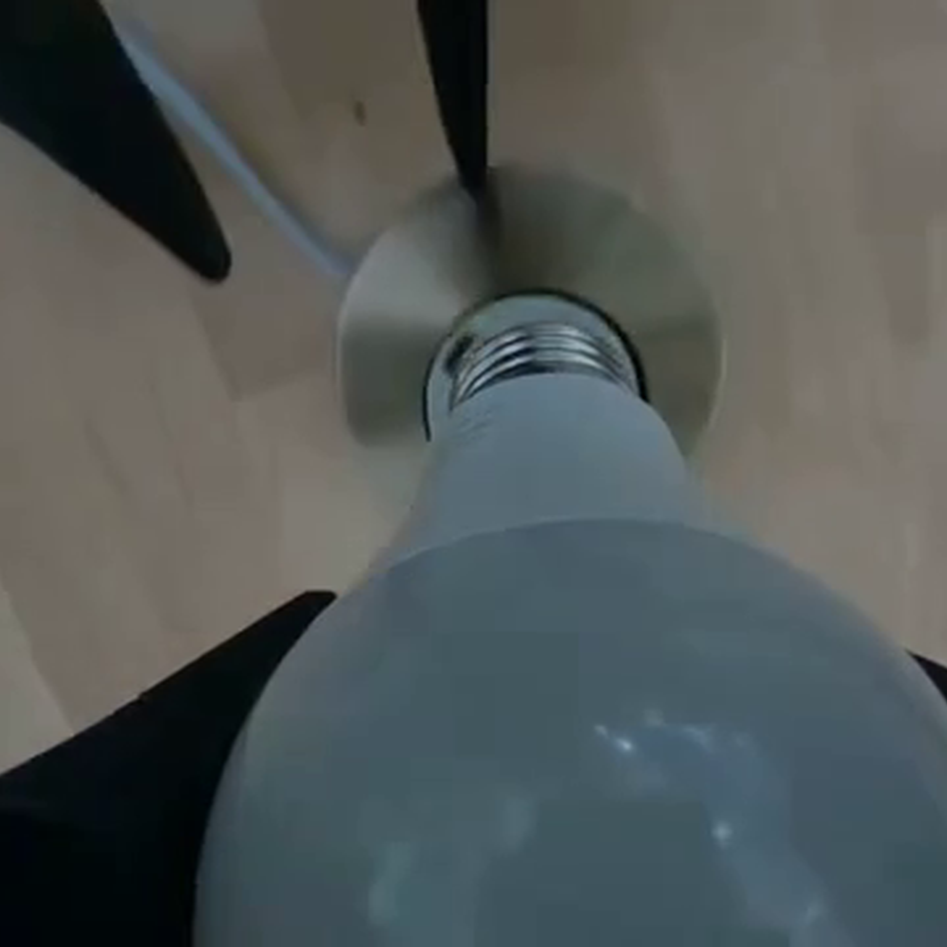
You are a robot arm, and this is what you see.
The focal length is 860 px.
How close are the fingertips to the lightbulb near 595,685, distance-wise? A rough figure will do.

about 54 mm

